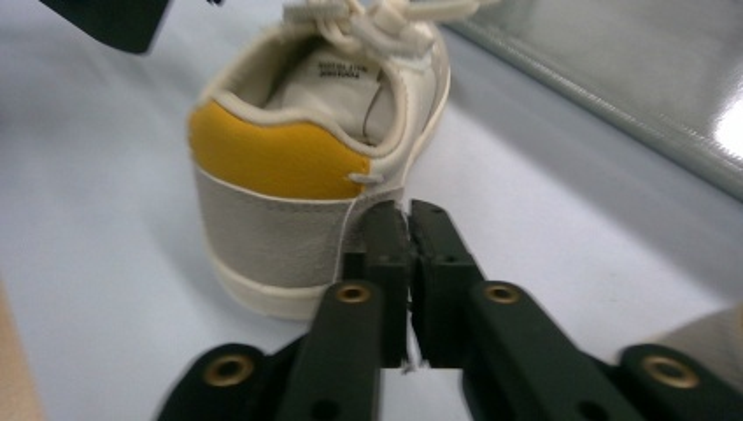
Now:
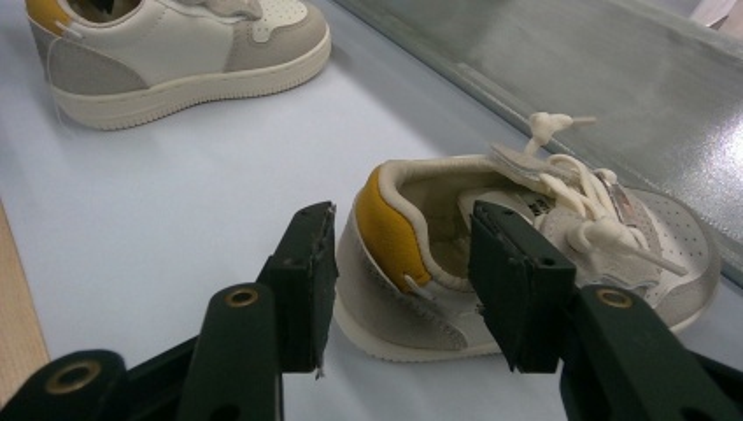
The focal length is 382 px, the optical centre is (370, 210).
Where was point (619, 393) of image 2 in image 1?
on the gripper
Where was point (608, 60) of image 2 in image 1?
out of view
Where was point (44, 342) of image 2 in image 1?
out of view
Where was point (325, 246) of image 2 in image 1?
on the gripper
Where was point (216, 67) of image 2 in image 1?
hidden
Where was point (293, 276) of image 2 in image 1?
on the gripper
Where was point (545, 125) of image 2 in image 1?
out of view
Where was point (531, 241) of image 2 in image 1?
on the gripper
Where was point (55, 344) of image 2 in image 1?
out of view
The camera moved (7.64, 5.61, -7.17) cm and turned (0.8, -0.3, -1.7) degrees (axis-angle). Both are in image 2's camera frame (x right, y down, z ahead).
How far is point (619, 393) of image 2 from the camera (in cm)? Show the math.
Match in image 1: it moves with the camera, so can't triangulate
Estimated depth ~ 5.2 cm
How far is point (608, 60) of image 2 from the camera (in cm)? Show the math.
Match in image 1: out of view, so can't triangulate
Estimated depth ~ 30.0 cm
